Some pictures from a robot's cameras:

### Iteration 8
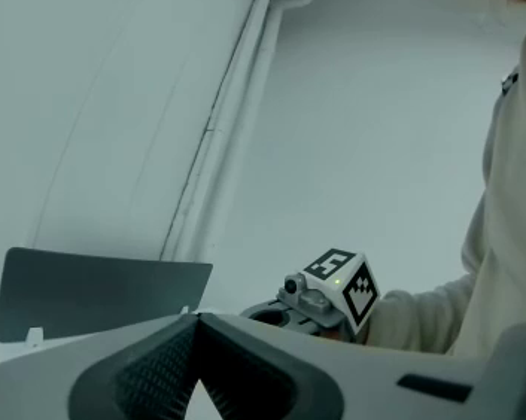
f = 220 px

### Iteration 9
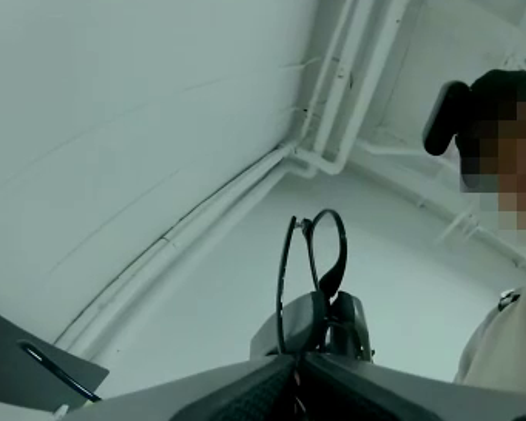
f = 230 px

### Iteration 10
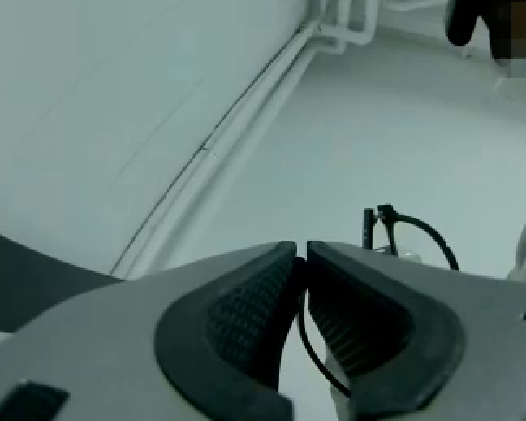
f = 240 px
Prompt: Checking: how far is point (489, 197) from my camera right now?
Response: 1076 mm

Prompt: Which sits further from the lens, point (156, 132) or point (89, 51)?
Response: Point (156, 132)

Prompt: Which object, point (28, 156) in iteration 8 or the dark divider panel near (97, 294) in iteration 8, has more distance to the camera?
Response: The dark divider panel near (97, 294) in iteration 8

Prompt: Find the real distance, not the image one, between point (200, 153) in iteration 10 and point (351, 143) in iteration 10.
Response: 806 mm

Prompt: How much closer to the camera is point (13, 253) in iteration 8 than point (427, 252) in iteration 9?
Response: 1343 mm

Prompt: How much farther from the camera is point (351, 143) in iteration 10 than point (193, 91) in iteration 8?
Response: 452 mm

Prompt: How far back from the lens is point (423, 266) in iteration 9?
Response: 1492 mm

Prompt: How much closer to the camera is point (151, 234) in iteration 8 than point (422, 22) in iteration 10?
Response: 534 mm

